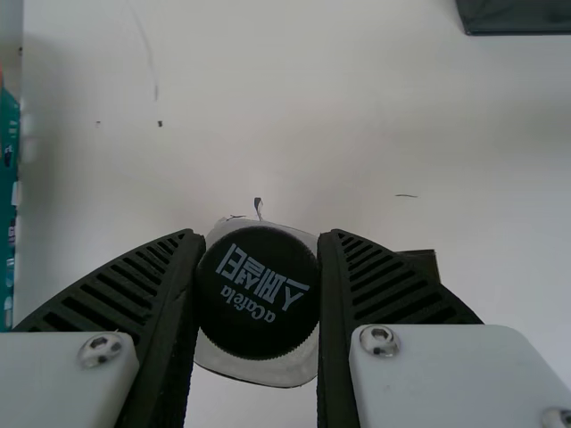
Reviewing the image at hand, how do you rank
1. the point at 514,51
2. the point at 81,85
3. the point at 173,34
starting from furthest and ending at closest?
the point at 514,51 → the point at 173,34 → the point at 81,85

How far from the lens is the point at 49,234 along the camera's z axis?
30.8 cm

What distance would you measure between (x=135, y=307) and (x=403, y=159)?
337mm

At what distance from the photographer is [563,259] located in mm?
365

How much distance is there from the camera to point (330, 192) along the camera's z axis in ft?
1.149

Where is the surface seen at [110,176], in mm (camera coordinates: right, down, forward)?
(-166, -31, 327)

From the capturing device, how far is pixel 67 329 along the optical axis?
79 mm

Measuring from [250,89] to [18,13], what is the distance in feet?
0.814

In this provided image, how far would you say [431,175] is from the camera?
369 mm

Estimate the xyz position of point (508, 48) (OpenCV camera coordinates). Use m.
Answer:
(0.273, -0.196, 0.423)

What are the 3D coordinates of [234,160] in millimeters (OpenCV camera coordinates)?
(-51, -48, 346)

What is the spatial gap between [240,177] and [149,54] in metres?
0.165

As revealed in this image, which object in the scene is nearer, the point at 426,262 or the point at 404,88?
the point at 426,262

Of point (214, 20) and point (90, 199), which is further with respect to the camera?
point (214, 20)

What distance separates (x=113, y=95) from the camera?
0.346m

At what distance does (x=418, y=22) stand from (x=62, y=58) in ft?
1.309

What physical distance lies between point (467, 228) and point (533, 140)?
0.142 meters

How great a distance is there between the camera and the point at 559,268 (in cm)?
36.2

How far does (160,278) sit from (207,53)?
33.4 cm

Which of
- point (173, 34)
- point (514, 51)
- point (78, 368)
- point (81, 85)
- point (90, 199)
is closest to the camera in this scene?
point (78, 368)

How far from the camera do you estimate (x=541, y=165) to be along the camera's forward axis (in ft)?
1.276

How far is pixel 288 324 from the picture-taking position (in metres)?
0.102

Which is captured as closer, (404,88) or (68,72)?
(68,72)
